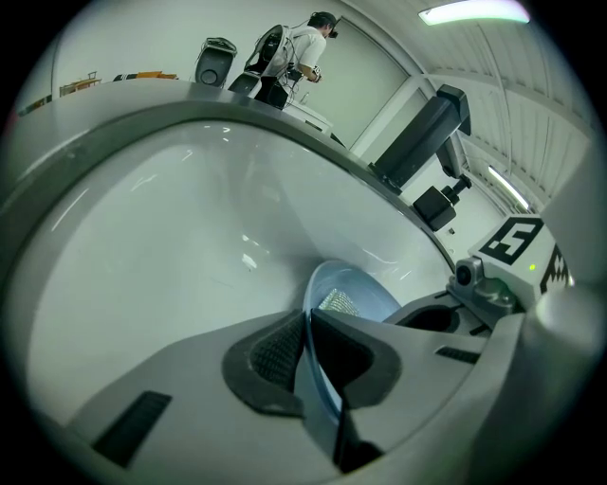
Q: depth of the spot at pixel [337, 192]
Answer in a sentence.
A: It's 14.6 cm away.
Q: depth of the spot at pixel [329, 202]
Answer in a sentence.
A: It's 15.1 cm away.
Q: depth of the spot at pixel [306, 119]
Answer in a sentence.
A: It's 163.9 cm away.
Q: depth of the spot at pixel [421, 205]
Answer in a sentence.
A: It's 26.2 cm away.
